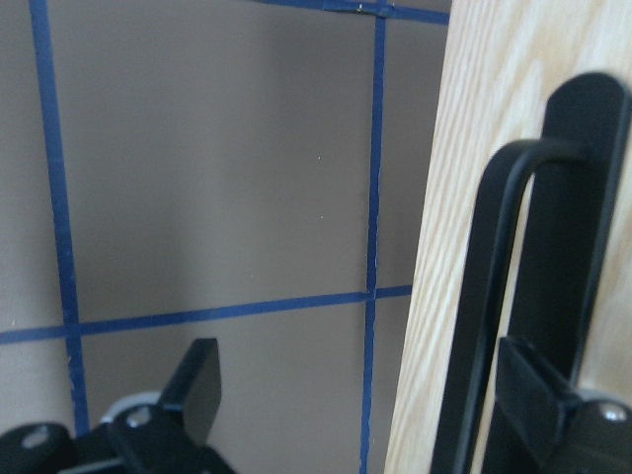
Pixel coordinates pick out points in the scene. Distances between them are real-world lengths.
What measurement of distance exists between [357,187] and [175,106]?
0.518 feet

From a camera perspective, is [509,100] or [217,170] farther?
[217,170]

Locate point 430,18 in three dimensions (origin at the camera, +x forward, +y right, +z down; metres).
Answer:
(0.388, 0.089, -0.182)

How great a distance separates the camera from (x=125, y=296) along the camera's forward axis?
0.34m

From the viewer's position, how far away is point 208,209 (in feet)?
1.15

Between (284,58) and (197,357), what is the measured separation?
0.28 m

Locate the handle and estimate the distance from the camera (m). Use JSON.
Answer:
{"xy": [484, 296], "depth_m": 0.137}

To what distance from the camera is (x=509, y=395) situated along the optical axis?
134 mm

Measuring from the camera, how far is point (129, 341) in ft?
1.15

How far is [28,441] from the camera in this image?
90 mm

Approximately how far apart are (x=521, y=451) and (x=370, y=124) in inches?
11.14

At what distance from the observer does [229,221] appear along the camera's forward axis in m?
0.36

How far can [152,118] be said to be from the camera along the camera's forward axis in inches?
12.84

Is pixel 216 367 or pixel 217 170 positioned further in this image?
pixel 217 170

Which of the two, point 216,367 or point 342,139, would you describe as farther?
point 342,139

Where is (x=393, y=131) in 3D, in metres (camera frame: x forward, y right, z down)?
(0.395, 0.059, -0.089)

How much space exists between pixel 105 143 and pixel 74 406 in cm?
19.6

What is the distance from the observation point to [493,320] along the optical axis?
0.453ft
